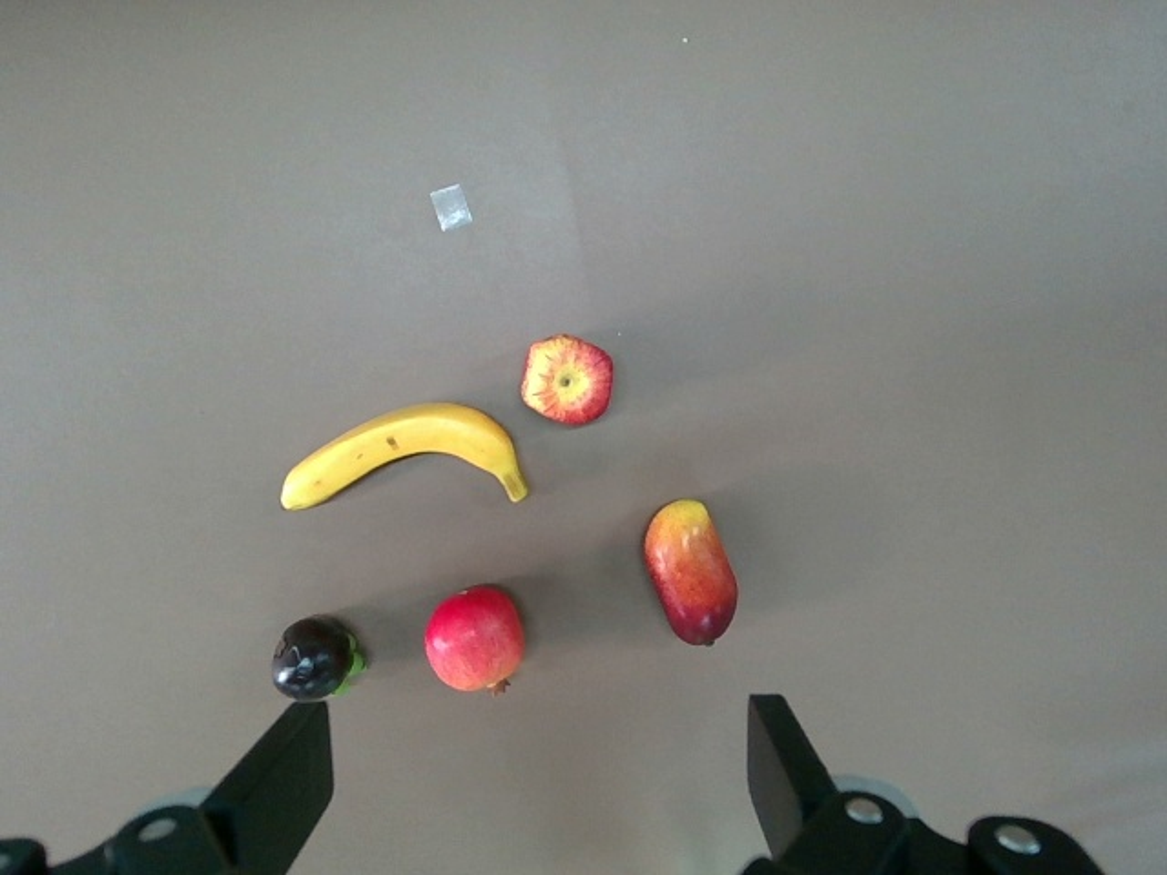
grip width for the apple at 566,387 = 0.063 m
